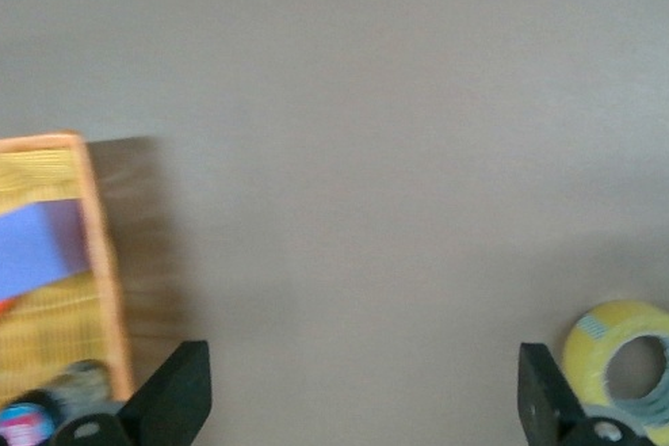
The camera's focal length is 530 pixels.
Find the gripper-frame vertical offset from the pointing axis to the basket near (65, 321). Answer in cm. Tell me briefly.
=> It's 8.8 centimetres down in the gripper's frame.
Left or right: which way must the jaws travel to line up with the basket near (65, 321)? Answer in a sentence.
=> To line up with the basket, the gripper must shift left.
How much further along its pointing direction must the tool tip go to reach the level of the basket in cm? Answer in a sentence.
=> The forward distance from the fingertips along the approach axis to the basket is 27.6 centimetres.
